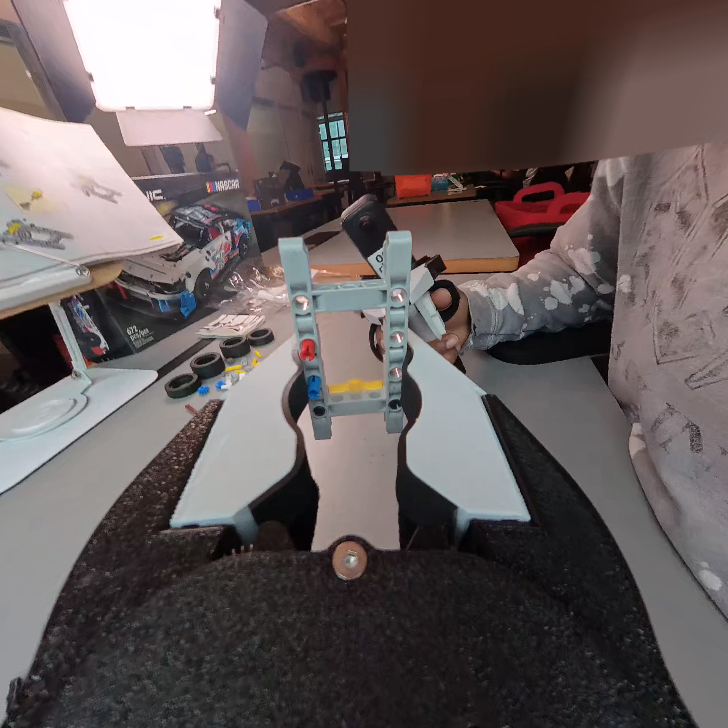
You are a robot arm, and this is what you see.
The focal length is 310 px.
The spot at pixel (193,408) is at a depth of 15 inches.
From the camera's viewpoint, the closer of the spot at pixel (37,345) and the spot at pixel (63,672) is the spot at pixel (63,672).
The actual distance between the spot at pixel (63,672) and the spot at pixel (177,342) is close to 24 inches.
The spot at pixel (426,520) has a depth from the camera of 3 inches.
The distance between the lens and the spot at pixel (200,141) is 24 inches.
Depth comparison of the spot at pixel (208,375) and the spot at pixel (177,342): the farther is the spot at pixel (177,342).
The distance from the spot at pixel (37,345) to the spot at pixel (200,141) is 71 inches.
